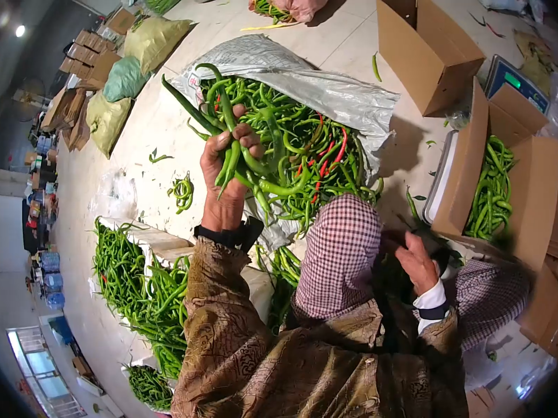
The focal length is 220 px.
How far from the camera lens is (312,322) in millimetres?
382

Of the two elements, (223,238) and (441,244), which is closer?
(223,238)

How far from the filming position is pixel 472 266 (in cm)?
40.1

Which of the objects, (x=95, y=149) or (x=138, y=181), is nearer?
(x=138, y=181)

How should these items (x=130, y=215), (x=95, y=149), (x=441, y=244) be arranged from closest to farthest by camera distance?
(x=441, y=244) < (x=130, y=215) < (x=95, y=149)

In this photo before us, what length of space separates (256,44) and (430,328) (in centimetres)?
96.8

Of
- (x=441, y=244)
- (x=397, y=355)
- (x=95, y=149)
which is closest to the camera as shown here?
(x=397, y=355)

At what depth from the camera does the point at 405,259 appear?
12.99 inches

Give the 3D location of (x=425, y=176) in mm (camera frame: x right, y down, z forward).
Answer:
(519, -109, 624)

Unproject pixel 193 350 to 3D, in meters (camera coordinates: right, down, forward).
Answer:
(-0.115, 0.193, 0.226)

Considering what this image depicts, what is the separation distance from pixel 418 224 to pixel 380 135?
0.37 meters

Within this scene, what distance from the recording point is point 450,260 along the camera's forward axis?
582mm

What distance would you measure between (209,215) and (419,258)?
0.36m

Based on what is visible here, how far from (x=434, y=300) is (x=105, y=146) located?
2045mm

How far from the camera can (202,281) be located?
1.039ft

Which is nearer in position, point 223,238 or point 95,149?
point 223,238

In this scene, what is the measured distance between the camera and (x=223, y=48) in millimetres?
652

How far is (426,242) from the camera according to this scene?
625mm

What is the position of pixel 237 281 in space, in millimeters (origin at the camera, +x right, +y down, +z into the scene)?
(-72, 128, 354)

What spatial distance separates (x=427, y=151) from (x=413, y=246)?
19.12 inches

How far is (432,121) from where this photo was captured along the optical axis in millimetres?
601

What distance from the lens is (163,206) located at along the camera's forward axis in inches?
40.92

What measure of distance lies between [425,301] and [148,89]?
1918 millimetres
